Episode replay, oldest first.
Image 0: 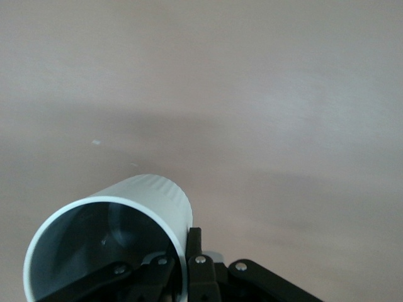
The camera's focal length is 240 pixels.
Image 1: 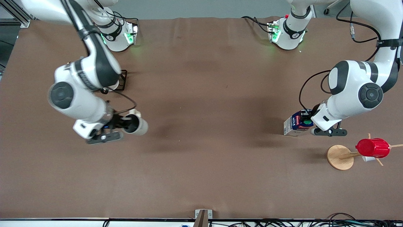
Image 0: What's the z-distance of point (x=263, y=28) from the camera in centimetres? 32.5
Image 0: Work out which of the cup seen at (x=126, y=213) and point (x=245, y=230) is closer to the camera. cup seen at (x=126, y=213)
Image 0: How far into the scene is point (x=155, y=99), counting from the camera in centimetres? 35.3
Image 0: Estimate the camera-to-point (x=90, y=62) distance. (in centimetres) 35.3
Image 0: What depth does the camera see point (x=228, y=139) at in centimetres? 35.3
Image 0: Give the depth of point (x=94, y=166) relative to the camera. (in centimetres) 37.8
